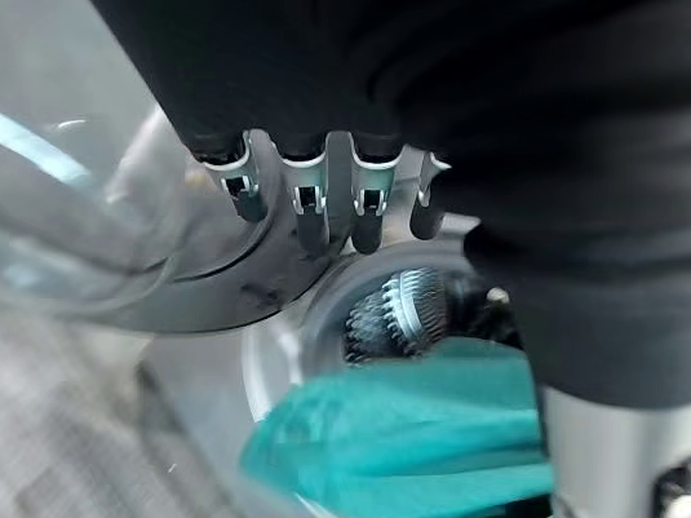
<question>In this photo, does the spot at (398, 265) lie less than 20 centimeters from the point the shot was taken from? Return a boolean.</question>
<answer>false</answer>
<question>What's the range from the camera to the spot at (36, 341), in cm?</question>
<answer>I'd say 54 centimeters.</answer>
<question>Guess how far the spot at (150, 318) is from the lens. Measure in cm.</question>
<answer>The spot at (150, 318) sits about 37 centimeters away.</answer>
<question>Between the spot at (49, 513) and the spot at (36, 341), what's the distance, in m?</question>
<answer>They're about 0.22 meters apart.</answer>
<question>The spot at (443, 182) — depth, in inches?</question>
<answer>It's roughly 3 inches from the lens.</answer>
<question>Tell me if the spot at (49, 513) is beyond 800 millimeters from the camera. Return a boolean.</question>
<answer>false</answer>
